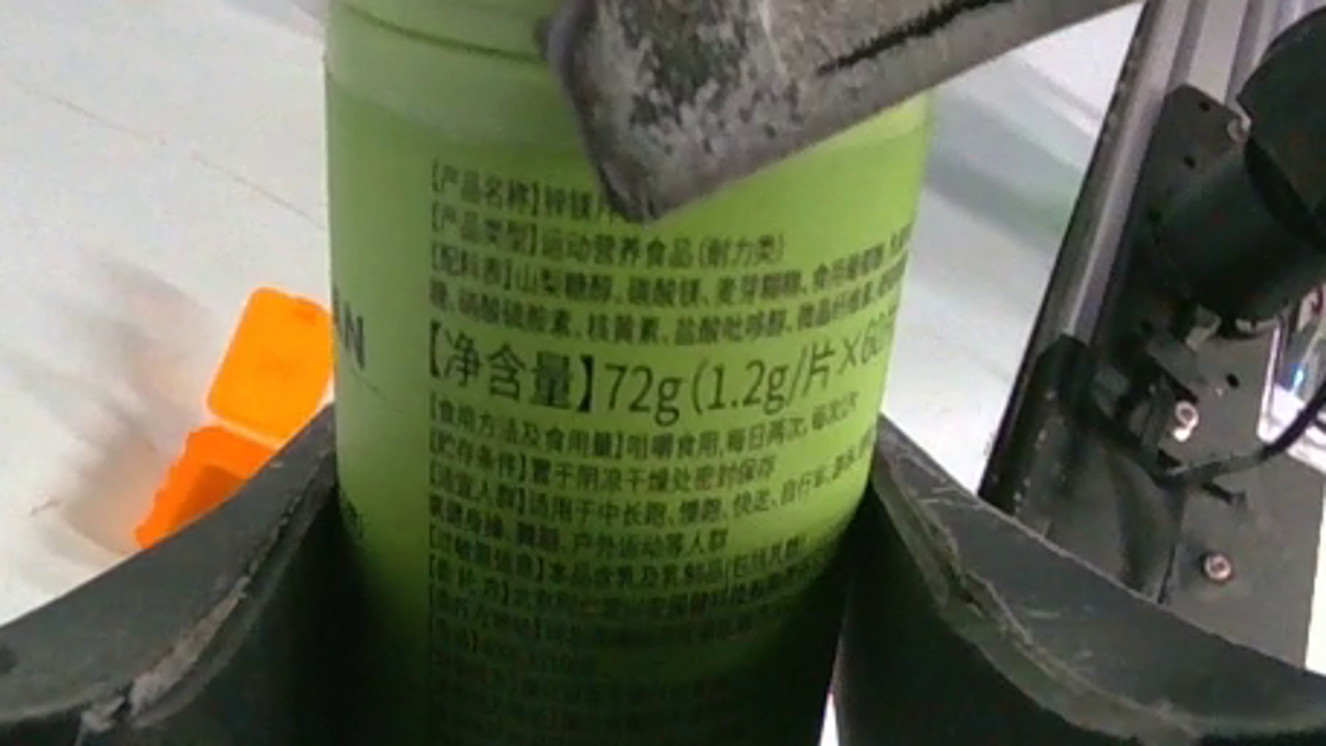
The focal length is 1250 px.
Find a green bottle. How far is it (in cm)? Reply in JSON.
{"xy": [604, 373], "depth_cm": 9.7}
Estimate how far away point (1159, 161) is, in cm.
53.5
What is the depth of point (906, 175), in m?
0.102
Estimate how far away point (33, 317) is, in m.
0.359
